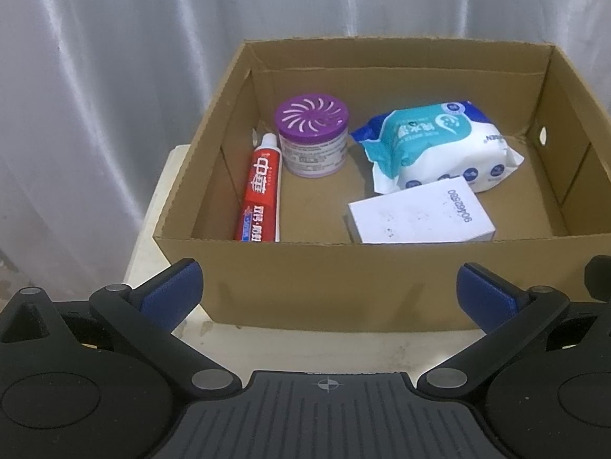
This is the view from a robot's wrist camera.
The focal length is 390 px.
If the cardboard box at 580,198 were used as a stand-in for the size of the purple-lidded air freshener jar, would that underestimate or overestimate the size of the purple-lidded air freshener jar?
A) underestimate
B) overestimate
B
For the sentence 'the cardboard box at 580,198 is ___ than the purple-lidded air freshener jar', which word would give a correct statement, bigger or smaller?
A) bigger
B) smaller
A
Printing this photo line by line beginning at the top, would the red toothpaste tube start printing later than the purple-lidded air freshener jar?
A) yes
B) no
A
